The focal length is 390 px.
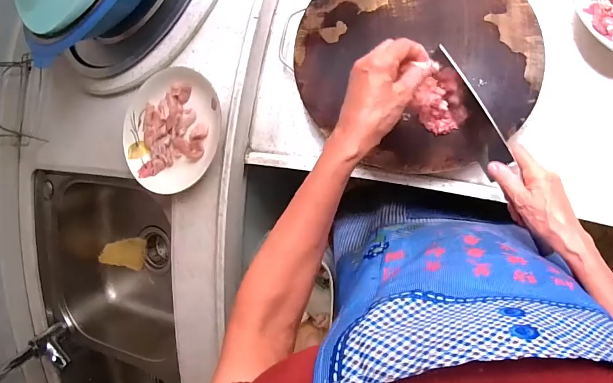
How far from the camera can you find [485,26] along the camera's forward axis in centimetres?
44.1

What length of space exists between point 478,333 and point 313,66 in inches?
16.01

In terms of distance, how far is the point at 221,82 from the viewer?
0.536 meters

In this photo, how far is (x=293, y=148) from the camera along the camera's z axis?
0.563 m

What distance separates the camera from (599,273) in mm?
296

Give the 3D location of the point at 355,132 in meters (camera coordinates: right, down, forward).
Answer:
(0.041, -0.051, 0.338)

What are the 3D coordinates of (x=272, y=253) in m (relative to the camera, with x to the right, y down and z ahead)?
(-0.032, 0.055, 0.352)

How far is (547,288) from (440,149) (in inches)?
10.18

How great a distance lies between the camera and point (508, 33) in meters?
0.432

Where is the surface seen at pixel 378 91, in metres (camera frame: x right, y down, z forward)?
(0.059, -0.089, 0.338)

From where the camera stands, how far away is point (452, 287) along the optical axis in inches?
10.09

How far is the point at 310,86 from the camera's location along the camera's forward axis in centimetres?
50.5

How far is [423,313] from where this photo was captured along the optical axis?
232mm

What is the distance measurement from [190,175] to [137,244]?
375 millimetres

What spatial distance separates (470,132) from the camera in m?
0.456
